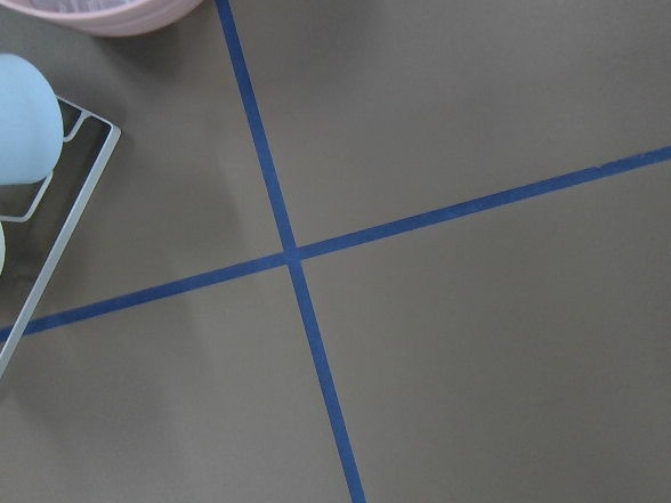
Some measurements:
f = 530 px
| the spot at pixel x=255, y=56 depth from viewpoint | 39.9 centimeters. |
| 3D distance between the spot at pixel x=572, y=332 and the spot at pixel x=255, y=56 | 31.3 centimeters. |
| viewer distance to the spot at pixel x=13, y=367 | 39.3 centimeters. |
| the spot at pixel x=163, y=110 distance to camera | 39.8 centimeters. |
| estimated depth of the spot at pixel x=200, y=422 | 39.3 centimeters. |
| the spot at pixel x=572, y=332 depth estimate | 39.3 centimeters. |
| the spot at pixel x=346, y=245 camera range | 39.6 centimeters. |
